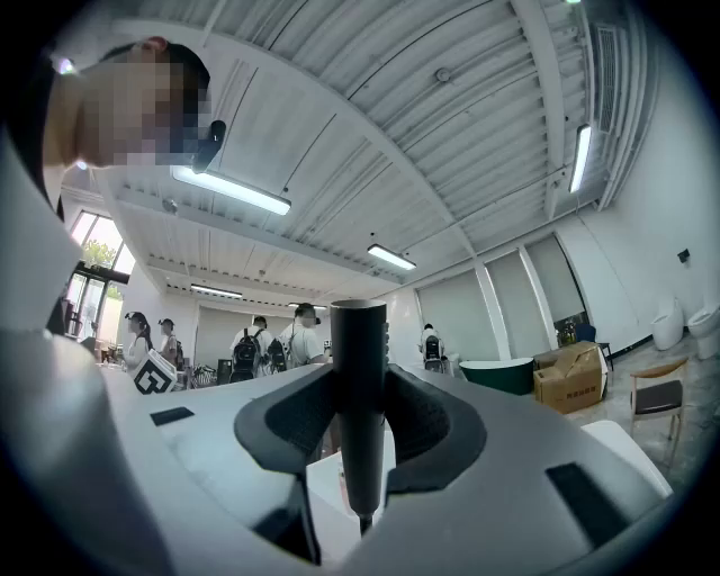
Of the surface at (x=384, y=225) and the surface at (x=216, y=286), the camera is closer to the surface at (x=384, y=225).
The picture puts the surface at (x=441, y=142) at a depth of 4.3 feet.
The estimated distance from the surface at (x=384, y=225) to the surface at (x=503, y=251) is 8.6 feet.
The camera sees the surface at (x=219, y=169) at a depth of 4.2 feet.
The depth of the surface at (x=503, y=251) is 9.4 feet.
The depth of the surface at (x=431, y=249) is 10.4 feet.
In this image, the depth of the surface at (x=368, y=257) is roughly 10.7 feet.
The actual distance between the surface at (x=219, y=169) and the surface at (x=441, y=142) is close to 7.5 feet.
